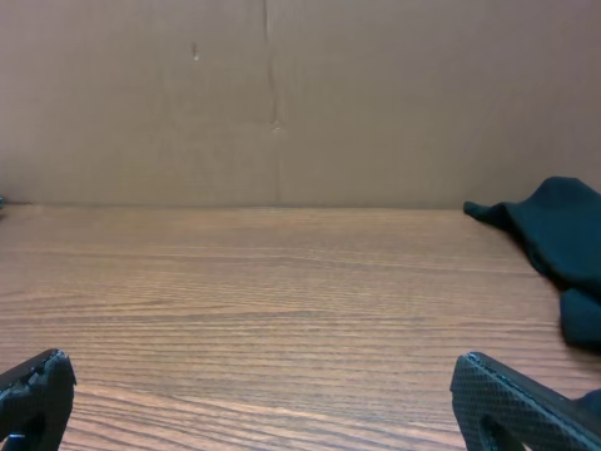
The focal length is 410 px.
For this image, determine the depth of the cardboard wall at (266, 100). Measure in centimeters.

56.8

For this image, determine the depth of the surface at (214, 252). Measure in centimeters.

52.6

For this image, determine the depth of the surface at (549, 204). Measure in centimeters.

50.5

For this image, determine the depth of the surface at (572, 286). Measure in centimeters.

39.8

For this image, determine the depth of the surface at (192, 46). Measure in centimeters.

53.8

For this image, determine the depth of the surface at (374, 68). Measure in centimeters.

53.6

